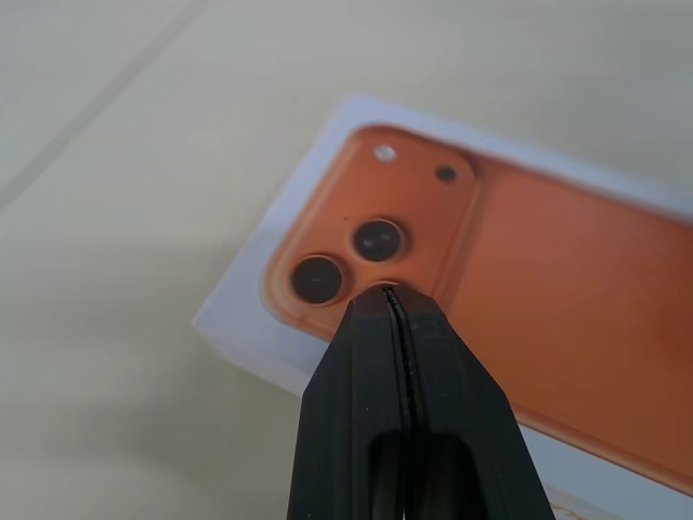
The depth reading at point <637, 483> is 87mm.
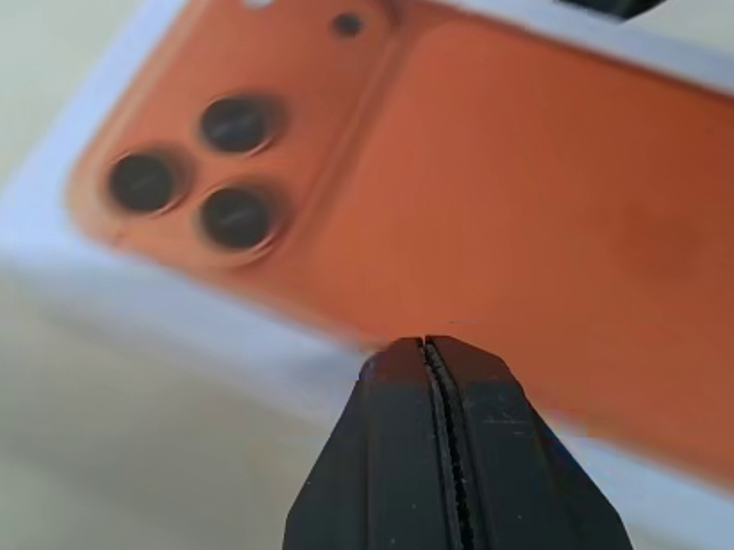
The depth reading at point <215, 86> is 130mm.
